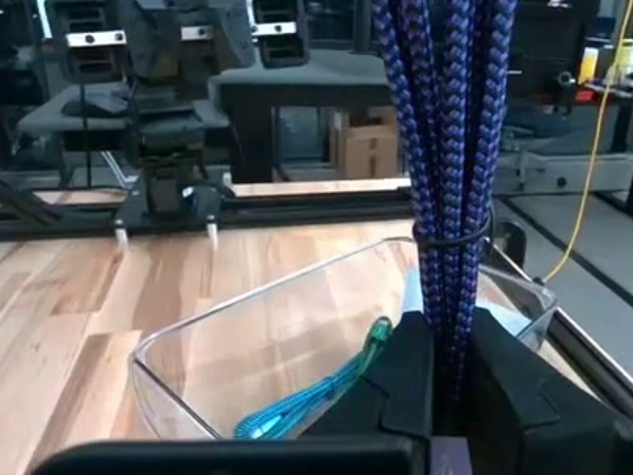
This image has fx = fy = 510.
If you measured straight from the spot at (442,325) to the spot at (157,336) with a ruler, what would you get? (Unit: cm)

~42.6 centimeters

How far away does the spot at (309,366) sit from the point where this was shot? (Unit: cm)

~43.2 centimeters

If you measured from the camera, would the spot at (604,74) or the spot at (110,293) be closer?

The spot at (110,293)

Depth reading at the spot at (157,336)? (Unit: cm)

~47.7 centimeters

